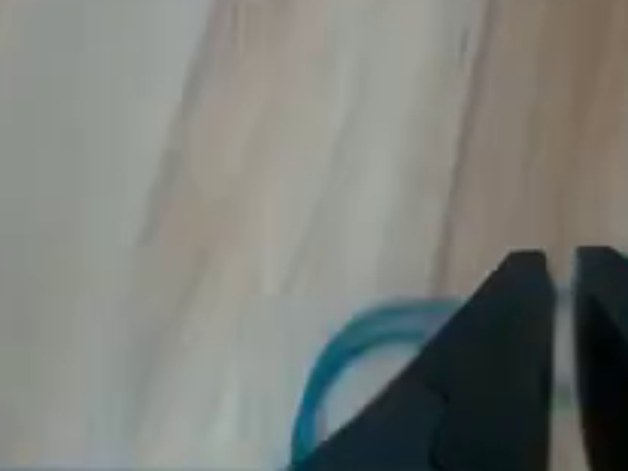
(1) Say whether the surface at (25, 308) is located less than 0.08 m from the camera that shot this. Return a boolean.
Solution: False
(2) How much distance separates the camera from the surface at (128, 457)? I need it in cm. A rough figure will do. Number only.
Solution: 18
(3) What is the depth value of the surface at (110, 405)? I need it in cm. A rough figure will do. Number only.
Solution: 18
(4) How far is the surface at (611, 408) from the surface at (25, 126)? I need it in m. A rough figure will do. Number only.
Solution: 0.14
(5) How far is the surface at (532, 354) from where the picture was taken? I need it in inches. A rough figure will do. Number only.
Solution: 3
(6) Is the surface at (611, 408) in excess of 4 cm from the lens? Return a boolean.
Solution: True
